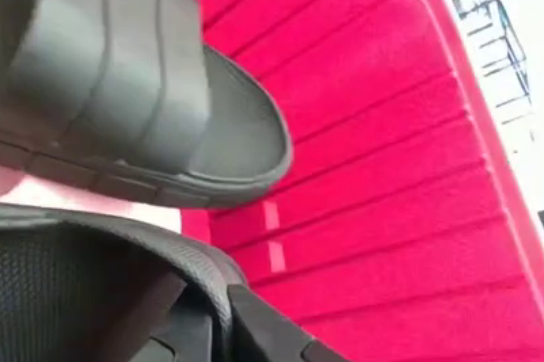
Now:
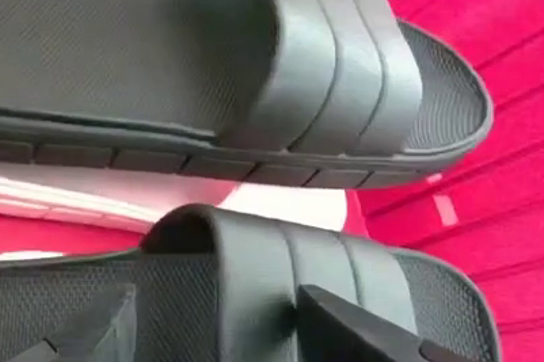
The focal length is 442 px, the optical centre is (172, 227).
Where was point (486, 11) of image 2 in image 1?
[328, 82]
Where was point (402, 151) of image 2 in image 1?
[187, 172]
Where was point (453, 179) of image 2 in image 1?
[287, 229]
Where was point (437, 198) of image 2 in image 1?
[271, 244]
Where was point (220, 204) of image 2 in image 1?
[6, 196]
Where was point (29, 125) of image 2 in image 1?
out of view
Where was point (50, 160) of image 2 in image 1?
out of view
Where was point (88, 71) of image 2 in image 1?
out of view
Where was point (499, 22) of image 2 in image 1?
[338, 94]
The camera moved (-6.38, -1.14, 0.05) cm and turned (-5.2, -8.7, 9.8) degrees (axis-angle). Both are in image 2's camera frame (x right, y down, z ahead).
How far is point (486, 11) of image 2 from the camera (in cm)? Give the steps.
Match in image 1: (328, 82)
Lens distortion: small
Corrected for the turn = (328, 82) rotated by (5.2, 8.7, -9.8) degrees = (382, -9)
Disparity in x = 382 - 486 = -104 px
Pixels from centre = 382 - 172 = 210 px
Depth = (focal length · move right - pixels from centre · move ahead) / disparity = (442 · (-6.38) - 210 · 0.05) / (-104) = (-2819.96 - 10.5) / (-104) = -2830.46 / (-104) = 27.2 cm
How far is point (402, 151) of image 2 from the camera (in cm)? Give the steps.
Match in image 1: (187, 172)
Lens distortion: small
Corrected for the turn = (187, 172) rotated by (5.2, 8.7, -9.8) degrees = (242, 122)
Disparity in x = 242 - 402 = -160 px
Pixels from centre = 242 - 172 = 70 px
Depth = (focal length · move right - pixels from centre · move ahead) / disparity = (442 · (-6.38) - 70 · 0.05) / (-160) = (-2819.96 - 3.5) / (-160) = -2823.46 / (-160) = 17.6 cm
